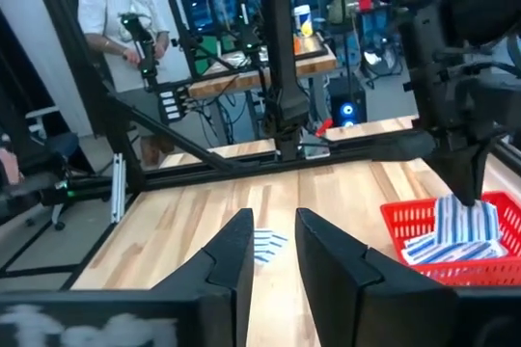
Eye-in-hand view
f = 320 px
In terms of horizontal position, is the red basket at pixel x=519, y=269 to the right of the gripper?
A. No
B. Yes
B. Yes
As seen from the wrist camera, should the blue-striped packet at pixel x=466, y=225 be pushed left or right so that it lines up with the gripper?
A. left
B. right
A. left
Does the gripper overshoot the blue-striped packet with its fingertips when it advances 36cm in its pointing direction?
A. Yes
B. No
A. Yes
